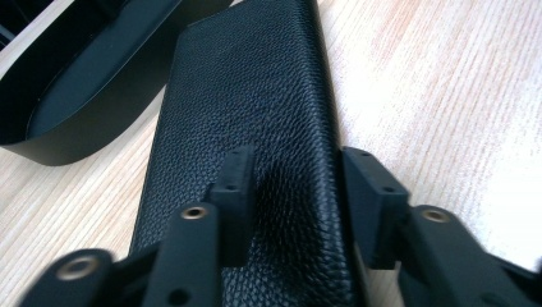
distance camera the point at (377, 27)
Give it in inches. approximately 6.0 inches
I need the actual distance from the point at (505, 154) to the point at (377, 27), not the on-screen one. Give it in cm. approximately 9.0 centimetres
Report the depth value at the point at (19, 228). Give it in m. approximately 0.182 metres
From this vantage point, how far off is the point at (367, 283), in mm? approximately 87 millimetres
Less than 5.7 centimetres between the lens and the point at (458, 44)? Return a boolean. false
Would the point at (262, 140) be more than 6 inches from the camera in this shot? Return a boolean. false
